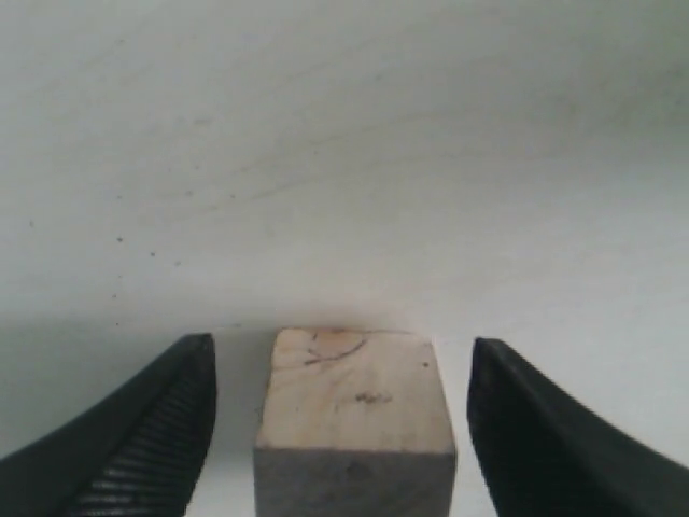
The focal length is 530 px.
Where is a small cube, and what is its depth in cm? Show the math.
Position in the image: (355, 416)
Opposite edges: (261, 422), (450, 422)
Apparent size = 450 - 261 = 189 px
Actual size ~ 3.7 cm
Distance = focal length * actual size / apparent size = 530 * 3.7 / 189 = 10.4 cm
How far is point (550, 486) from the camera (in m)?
0.080
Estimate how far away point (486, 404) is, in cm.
10.8
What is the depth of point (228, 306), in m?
0.133
